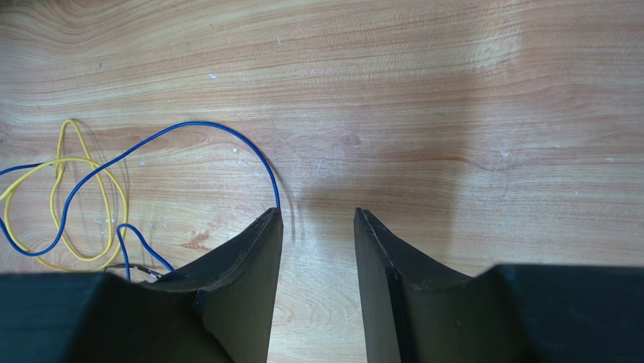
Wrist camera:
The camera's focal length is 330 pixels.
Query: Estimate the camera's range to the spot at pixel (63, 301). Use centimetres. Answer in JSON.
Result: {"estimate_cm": 3.3}
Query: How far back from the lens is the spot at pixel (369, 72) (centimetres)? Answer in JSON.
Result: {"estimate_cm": 14.2}
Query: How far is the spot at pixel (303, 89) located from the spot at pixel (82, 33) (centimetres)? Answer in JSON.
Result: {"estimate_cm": 15.3}
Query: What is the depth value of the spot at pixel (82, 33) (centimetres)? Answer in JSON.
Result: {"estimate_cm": 19.8}
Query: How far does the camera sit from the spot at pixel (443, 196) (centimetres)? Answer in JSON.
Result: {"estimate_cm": 14.0}
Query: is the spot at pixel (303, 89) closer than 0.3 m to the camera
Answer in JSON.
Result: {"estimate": true}
